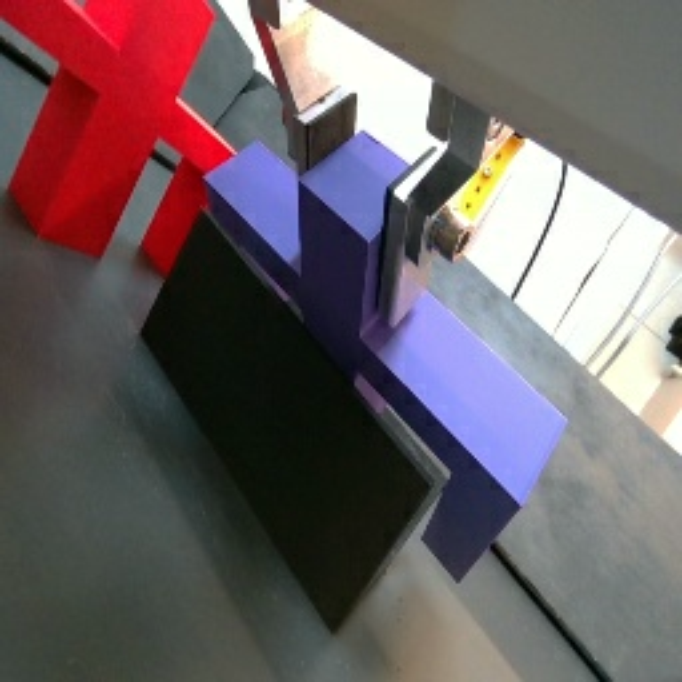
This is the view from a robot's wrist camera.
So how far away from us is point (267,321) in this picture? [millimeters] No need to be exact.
151 millimeters
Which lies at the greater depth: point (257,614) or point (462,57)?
point (257,614)
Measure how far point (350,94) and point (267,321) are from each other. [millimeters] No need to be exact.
64 millimeters
